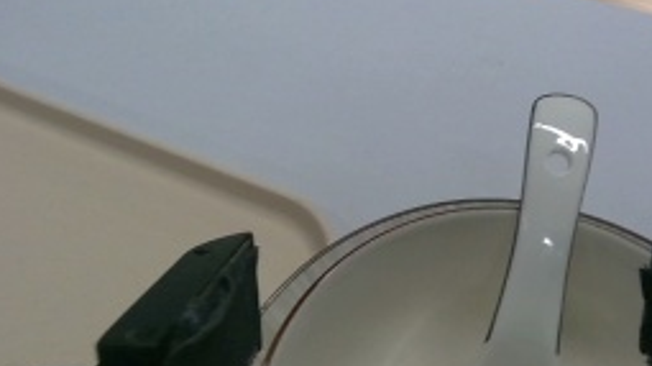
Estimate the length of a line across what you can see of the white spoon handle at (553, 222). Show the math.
Real size ≈ 1.4 cm
Edge pixels: (520, 216), (573, 226)
Size in pixels = √((573 - 520)² + (226 - 216)²) = 54 px
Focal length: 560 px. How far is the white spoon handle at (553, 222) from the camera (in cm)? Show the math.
Depth = focal length · real size / size in pixels = 560 · 1.4 / 54 = 14.5 cm
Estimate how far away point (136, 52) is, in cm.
30.2
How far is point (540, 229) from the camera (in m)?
0.149
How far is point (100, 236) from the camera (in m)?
0.225
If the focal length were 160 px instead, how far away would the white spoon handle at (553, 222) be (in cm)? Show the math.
Depth = focal length · real size / size in pixels = 160 · 1.4 / 54 = 4.1 cm
